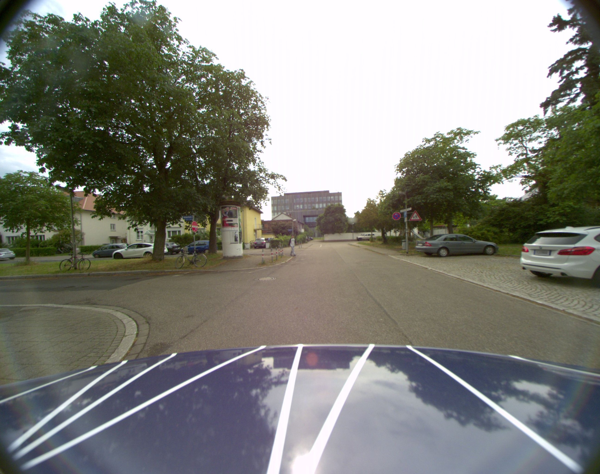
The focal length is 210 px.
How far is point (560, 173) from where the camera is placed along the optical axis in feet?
31.8

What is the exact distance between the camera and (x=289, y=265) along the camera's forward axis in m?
12.1

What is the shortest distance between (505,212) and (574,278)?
845 inches

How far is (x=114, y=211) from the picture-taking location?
13087mm

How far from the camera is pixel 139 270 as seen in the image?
37.5ft

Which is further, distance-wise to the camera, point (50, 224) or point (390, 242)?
point (390, 242)

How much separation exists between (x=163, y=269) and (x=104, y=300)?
5614 millimetres

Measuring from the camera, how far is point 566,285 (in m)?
6.16

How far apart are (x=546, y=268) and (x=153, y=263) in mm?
17496

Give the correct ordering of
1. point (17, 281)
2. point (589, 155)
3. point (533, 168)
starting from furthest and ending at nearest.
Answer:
point (533, 168) > point (17, 281) > point (589, 155)

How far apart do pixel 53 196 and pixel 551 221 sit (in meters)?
39.4

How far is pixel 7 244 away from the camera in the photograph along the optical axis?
110 feet

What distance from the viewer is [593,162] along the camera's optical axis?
8597mm

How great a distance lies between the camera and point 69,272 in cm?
1187

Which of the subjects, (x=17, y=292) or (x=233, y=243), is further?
(x=233, y=243)

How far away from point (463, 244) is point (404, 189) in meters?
5.26

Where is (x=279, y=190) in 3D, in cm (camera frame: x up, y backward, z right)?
(422, -1818, -184)

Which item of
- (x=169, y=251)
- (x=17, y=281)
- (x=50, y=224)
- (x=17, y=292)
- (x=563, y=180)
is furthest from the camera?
(x=169, y=251)

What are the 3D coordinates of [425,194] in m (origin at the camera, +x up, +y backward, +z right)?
(3.03, -14.24, 8.41)

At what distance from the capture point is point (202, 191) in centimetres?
1424

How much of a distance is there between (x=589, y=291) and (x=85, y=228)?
5091 centimetres

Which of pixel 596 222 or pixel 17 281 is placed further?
pixel 596 222

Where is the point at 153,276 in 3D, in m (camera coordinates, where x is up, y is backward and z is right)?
(-1.86, -10.53, -7.37)
